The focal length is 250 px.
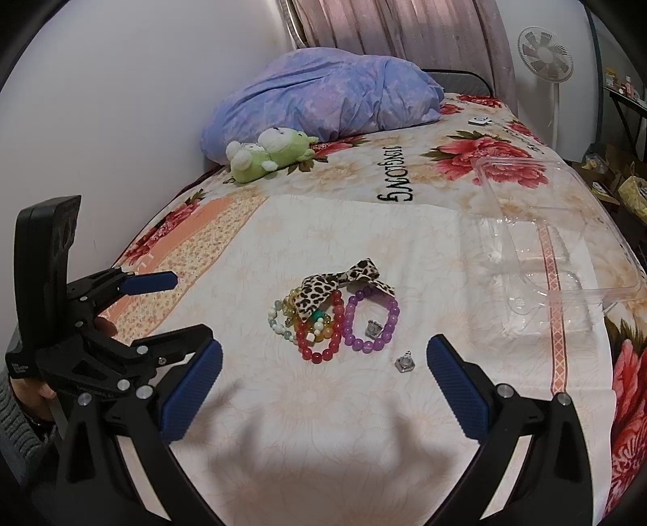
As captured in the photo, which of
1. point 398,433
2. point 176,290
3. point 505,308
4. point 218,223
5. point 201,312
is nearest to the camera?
point 398,433

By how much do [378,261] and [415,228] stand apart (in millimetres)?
71

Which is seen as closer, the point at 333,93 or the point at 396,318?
the point at 396,318

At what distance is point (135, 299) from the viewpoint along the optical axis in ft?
1.103

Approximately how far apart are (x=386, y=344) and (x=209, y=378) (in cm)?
16.1

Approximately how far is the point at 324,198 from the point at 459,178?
0.238 meters

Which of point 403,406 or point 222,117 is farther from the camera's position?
point 222,117

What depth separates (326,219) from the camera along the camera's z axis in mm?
364

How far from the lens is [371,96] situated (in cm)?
60.3

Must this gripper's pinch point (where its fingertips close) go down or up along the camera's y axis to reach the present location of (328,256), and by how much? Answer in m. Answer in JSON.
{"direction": "up", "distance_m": 0.054}

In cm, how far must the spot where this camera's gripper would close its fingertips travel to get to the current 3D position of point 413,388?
10.1

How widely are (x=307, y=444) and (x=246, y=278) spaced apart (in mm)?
230

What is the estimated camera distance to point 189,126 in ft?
2.240

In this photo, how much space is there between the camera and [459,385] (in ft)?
0.249

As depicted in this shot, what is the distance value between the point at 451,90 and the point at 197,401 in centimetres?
166.0

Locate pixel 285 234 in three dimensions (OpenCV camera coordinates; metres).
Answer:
(-0.057, -0.054, 0.367)

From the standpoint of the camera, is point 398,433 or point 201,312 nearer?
point 398,433

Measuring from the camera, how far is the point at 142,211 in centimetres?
61.1

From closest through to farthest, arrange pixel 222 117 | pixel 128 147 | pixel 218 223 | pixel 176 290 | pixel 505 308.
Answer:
pixel 505 308, pixel 176 290, pixel 218 223, pixel 128 147, pixel 222 117

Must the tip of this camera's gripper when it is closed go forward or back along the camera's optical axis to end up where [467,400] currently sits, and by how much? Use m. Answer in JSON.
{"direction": "back", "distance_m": 0.061}

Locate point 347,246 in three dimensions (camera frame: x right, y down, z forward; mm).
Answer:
(30, -31, 317)

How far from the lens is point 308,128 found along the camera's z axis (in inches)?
25.00

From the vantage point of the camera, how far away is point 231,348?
9.72 inches

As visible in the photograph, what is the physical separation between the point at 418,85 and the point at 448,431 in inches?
33.54

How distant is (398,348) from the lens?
204 mm

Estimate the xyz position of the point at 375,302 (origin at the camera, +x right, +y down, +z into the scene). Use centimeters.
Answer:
(5.3, 3.3, 24.9)

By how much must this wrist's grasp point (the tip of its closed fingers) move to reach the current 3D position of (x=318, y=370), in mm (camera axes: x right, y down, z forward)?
(-6, 53, 80)
